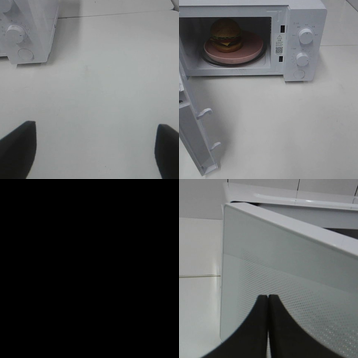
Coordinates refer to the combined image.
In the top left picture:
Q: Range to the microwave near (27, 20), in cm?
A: Roughly 44.7cm
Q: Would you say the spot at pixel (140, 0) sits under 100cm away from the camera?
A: Yes
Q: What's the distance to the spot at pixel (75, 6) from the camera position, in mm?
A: Roughly 769mm
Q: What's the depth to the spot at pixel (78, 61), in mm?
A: Roughly 552mm
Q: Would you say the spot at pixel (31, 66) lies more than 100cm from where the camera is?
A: No
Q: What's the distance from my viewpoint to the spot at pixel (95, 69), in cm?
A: Roughly 52.5cm
